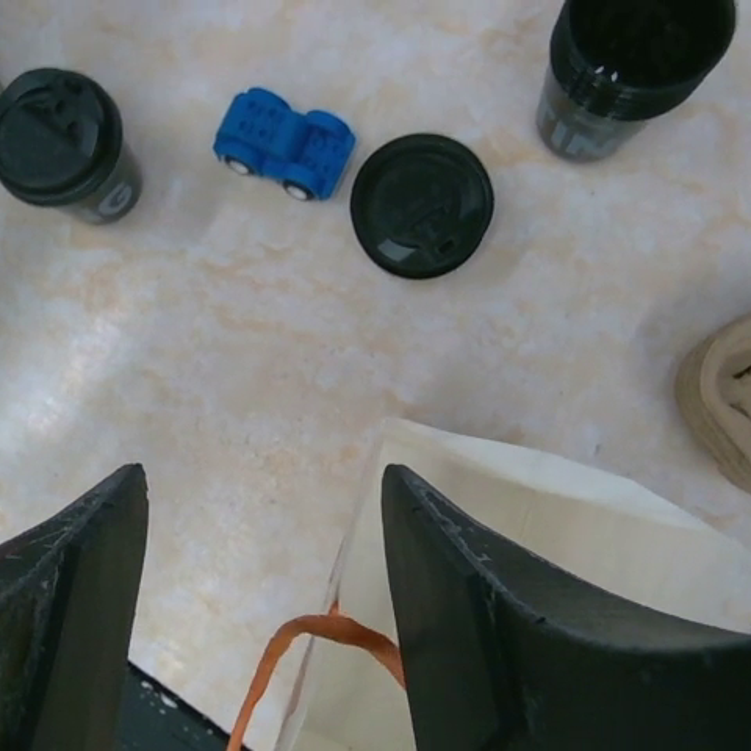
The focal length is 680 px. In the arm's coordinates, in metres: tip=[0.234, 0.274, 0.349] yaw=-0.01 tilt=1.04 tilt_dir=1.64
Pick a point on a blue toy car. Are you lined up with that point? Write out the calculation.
Blue toy car: at (279, 144)
Spot straight below the gripper: (330, 486)
Gap right in the picture ≈ -0.032 m
Gap up in the picture ≈ 0.237 m
Picture right, in the arm's axes = (cos(yaw), sin(yaw)) = (cos(-0.01), sin(-0.01)) = (1.000, -0.010)
Picture up, in the arm's axes = (-sin(yaw), cos(yaw)) = (0.010, 1.000)
Move = gap right * picture right + gap up * picture up = -0.032 * (1.000, -0.010) + 0.237 * (0.010, 1.000) = (-0.030, 0.237) m
Goal = tip + move = (0.234, 0.274) + (-0.030, 0.237) = (0.204, 0.511) m
Length of the move = sqrt((-0.030)^2 + 0.237^2) = 0.239 m
Lined up (within 0.02 m)? 0.239 >= 0.02, so no
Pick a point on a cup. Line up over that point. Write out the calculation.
Cup: at (634, 47)
Spot straight below the gripper: (330, 486)
Gap right in the picture ≈ 0.195 m
Gap up in the picture ≈ 0.271 m
Picture right, in the arm's axes = (cos(yaw), sin(yaw)) = (cos(-0.01), sin(-0.01)) = (1.000, -0.010)
Picture up, in the arm's axes = (-sin(yaw), cos(yaw)) = (0.010, 1.000)
Move = gap right * picture right + gap up * picture up = 0.195 * (1.000, -0.010) + 0.271 * (0.010, 1.000) = (0.198, 0.269) m
Goal = tip + move = (0.234, 0.274) + (0.198, 0.269) = (0.432, 0.543) m
Length of the move = sqrt(0.198^2 + 0.269^2) = 0.334 m
Lined up before moving (within 0.02 m)? 0.334 >= 0.02, so no
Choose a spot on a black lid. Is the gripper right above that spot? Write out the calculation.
Black lid: at (421, 194)
Spot straight below the gripper: (330, 486)
Gap right in the picture ≈ 0.064 m
Gap up in the picture ≈ 0.193 m
Picture right, in the arm's axes = (cos(yaw), sin(yaw)) = (cos(-0.01), sin(-0.01)) = (1.000, -0.010)
Picture up, in the arm's axes = (-sin(yaw), cos(yaw)) = (0.010, 1.000)
Move = gap right * picture right + gap up * picture up = 0.064 * (1.000, -0.010) + 0.193 * (0.010, 1.000) = (0.066, 0.192) m
Goal = tip + move = (0.234, 0.274) + (0.066, 0.192) = (0.300, 0.466) m
Length of the move = sqrt(0.066^2 + 0.192^2) = 0.203 m
Lined up (within 0.02 m)? 0.203 >= 0.02, so no
